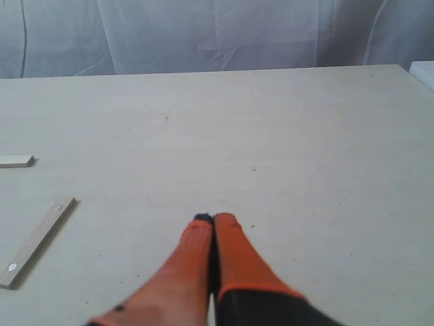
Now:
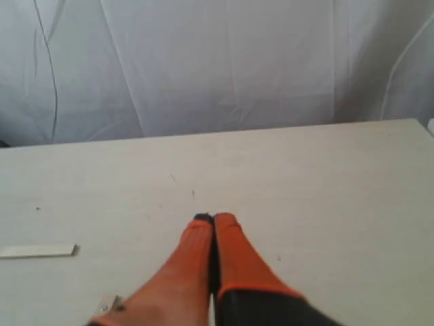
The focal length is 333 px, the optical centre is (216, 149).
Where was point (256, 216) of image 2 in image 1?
[232, 136]
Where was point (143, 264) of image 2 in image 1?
[107, 173]
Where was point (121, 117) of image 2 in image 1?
[94, 61]
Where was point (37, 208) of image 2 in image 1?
out of view
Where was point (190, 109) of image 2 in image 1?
[169, 53]
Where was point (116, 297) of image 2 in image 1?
[74, 199]
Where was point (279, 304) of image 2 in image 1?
on the gripper
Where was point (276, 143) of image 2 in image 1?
[256, 80]
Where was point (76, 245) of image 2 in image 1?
[33, 157]
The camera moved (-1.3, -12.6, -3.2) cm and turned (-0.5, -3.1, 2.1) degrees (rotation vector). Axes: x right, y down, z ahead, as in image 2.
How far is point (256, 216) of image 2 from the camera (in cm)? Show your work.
Match in image 1: (232, 136)
Lens distortion: small
Without the rotation = (232, 136) rotated by (0.5, 3.1, -2.1) degrees = (250, 132)
Disparity in y = 132 - 216 = -84 px
Pixels from centre = 132 - 149 = -17 px
Depth = (focal length * move down - pixels from centre * move ahead) / disparity = (333 * (-12.6) - (-17) * (-3.2)) / (-84) = (-4195.8 - 54.4) / (-84) = -4250.2 / (-84) = 50.6 cm
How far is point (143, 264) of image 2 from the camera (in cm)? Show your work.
Match in image 1: (107, 173)
Lens distortion: small
Without the rotation = (107, 173) rotated by (0.5, 3.1, -2.1) degrees = (128, 173)
Disparity in y = 173 - 264 = -91 px
Pixels from centre = 173 - 149 = 24 px
Depth = (focal length * move down - pixels from centre * move ahead) / disparity = (333 * (-12.6) - 24 * (-3.2)) / (-91) = (-4195.8 - (-76.8)) / (-91) = -4119 / (-91) = 45.3 cm
